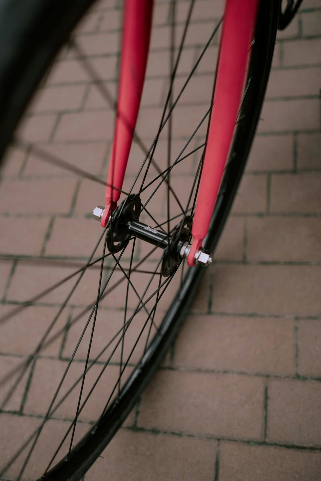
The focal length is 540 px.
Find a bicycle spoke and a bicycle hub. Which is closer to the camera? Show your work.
Bicycle spoke: at (90, 347), depth ≈ 63.5 cm
Bicycle hub: at (150, 235), depth ≈ 55.3 cm
Compare the depths: 55.3 < 63.5
Closer to the camera: bicycle hub
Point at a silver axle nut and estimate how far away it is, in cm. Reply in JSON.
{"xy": [199, 255], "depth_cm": 56.7}
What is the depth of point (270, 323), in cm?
73.4
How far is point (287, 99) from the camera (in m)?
0.928
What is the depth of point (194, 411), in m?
0.697
